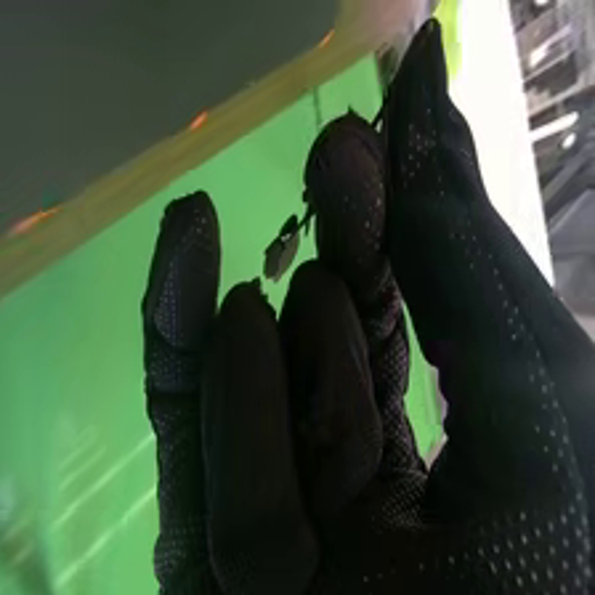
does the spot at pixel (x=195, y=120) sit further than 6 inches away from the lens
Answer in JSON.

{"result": true}

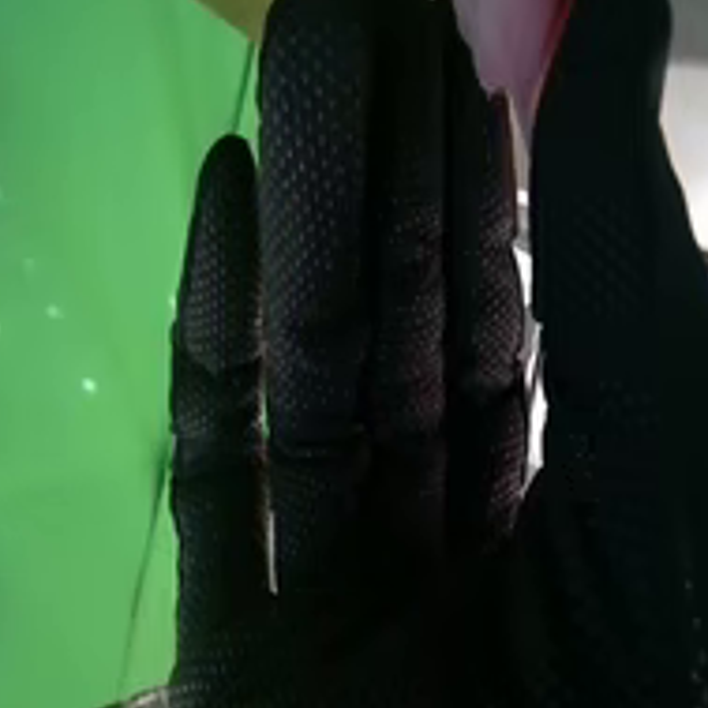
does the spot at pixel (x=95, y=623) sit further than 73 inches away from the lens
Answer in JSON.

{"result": false}

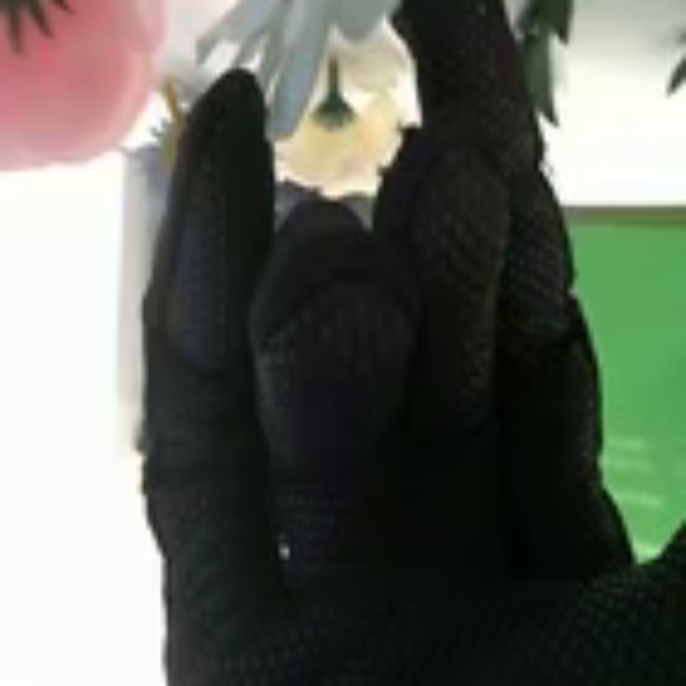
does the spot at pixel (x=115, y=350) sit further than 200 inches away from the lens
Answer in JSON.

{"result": false}

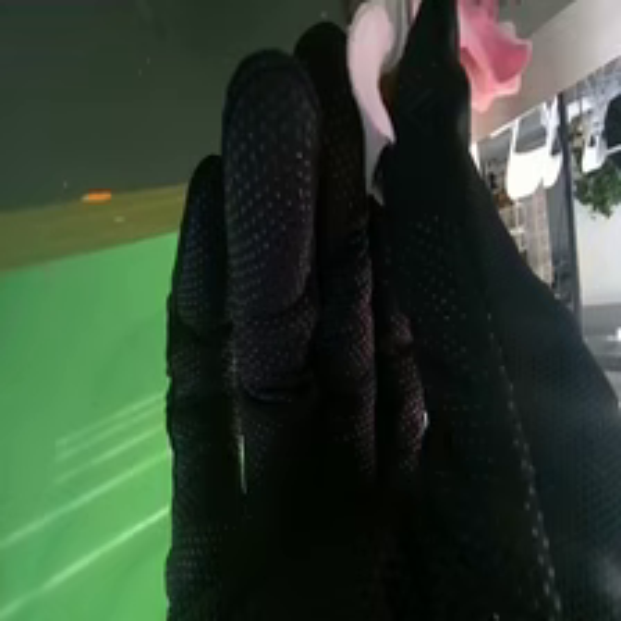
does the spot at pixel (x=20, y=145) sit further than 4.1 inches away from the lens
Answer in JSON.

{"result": true}

